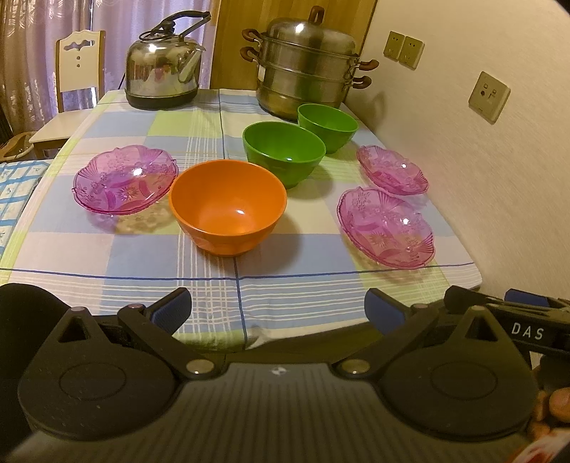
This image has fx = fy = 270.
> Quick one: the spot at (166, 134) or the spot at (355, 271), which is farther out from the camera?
The spot at (166, 134) is further away.
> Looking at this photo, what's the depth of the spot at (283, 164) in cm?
It's about 40.6 centimetres away.
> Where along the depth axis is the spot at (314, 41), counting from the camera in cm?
I'd estimate 53.3 centimetres.
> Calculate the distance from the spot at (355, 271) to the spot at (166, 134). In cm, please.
Close to 49.4 centimetres.
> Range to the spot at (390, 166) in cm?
59.1 centimetres, roughly.
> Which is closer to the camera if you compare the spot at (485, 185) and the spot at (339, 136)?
Pretty sure it's the spot at (485, 185).
